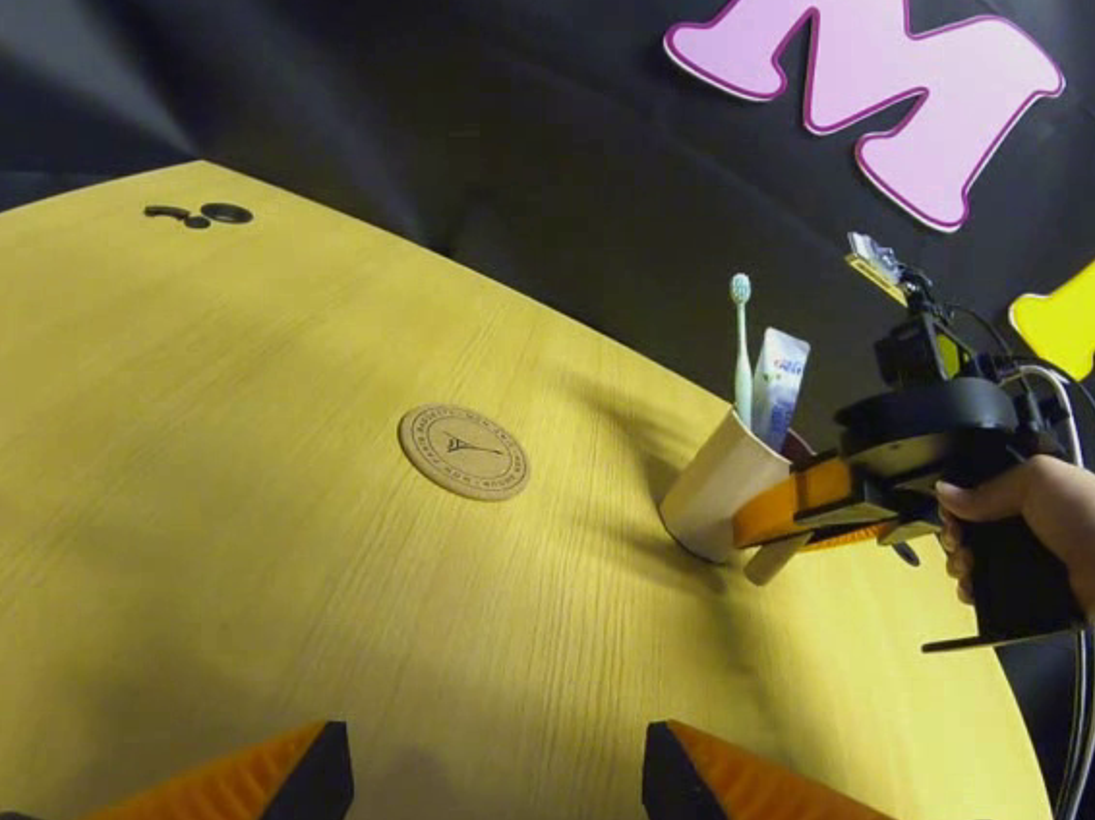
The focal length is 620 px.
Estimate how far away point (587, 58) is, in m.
0.442
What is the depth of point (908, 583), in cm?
59.1
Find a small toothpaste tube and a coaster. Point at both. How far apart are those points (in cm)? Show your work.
Small toothpaste tube: at (782, 349), depth: about 40.5 cm
Coaster: at (463, 451), depth: about 39.2 cm
Difference across the image: about 24.0 cm
Depth difference = 40.5 - 39.2 = 1.3 cm
Distance = sqrt(difference across the image^2 + depth difference^2) = sqrt(24.0^2 + 1.3^2) = 24.0 cm
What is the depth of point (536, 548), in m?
0.353
